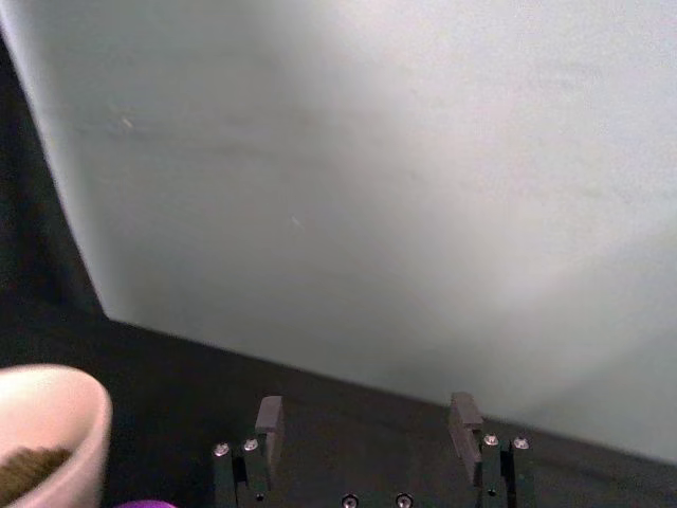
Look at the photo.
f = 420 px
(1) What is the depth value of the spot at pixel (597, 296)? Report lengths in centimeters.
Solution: 58.7cm
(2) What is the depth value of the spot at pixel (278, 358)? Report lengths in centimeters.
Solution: 83.6cm
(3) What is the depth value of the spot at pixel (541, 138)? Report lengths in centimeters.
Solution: 53.3cm
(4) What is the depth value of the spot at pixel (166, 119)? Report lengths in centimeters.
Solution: 70.1cm
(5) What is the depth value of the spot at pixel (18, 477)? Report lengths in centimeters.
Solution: 28.4cm
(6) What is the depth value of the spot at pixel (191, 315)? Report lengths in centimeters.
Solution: 86.8cm
